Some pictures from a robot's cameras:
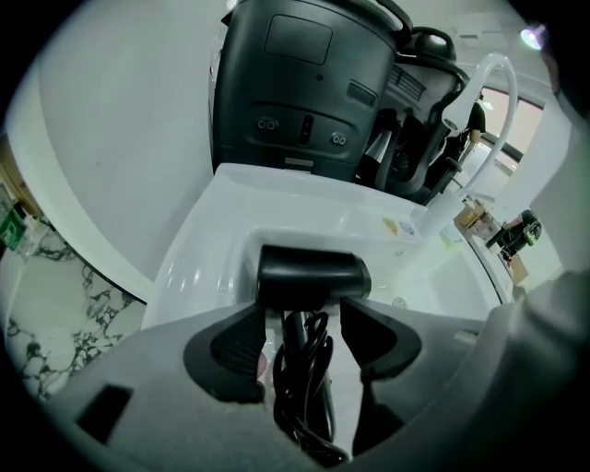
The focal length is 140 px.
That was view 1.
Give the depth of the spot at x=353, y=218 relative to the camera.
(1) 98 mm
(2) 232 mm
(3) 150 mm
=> 2
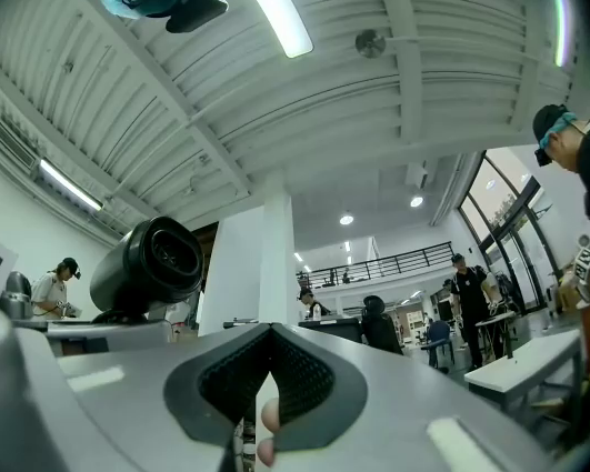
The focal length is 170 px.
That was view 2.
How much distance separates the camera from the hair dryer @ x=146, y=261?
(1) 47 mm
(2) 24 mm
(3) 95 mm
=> 3
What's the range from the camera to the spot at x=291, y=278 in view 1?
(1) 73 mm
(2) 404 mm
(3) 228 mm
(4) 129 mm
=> 4
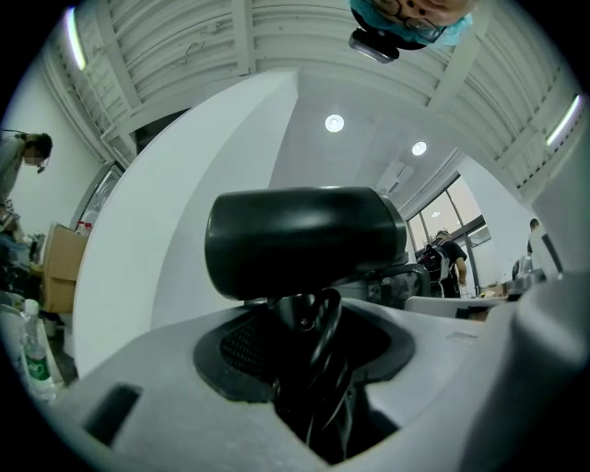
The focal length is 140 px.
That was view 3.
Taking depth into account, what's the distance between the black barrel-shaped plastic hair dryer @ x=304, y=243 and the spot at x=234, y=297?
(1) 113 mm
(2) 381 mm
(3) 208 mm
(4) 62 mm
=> 4
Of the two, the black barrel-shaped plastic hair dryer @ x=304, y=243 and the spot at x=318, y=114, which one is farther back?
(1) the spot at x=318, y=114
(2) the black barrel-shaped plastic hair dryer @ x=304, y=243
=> 1
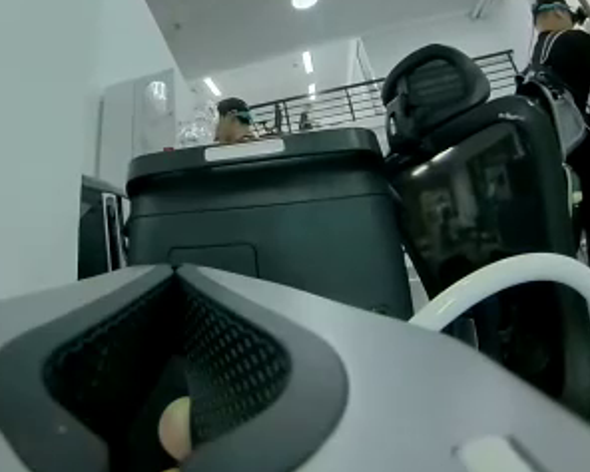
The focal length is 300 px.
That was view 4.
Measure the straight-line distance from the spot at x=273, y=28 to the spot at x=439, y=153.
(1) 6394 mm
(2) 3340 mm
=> 1
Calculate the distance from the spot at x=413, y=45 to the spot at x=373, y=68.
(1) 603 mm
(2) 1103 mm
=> 2
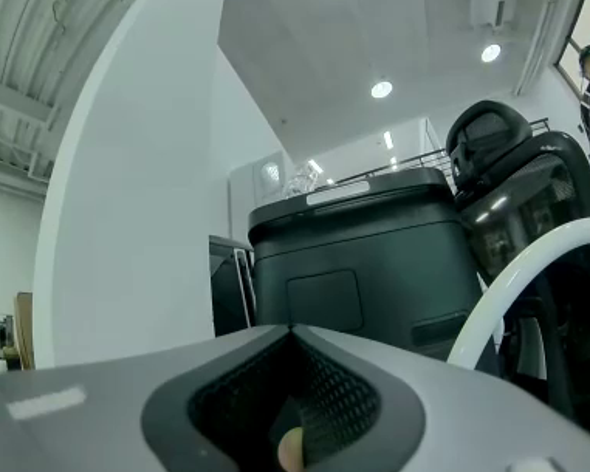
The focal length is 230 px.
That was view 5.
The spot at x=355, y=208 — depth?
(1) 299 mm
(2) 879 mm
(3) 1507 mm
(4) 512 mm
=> 4
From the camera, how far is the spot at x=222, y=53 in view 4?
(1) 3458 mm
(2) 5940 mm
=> 2
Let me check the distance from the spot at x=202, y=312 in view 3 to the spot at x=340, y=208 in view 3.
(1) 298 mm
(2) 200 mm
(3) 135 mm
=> 2
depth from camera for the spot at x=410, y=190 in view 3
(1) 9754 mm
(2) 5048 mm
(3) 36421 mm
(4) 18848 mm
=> 2
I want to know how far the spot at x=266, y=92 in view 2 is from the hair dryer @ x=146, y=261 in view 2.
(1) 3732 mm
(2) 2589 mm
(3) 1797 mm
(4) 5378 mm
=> 3
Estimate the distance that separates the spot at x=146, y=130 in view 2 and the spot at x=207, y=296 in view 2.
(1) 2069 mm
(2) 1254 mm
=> 1
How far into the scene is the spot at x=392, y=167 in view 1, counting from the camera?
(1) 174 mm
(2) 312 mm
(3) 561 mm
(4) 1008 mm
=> 3
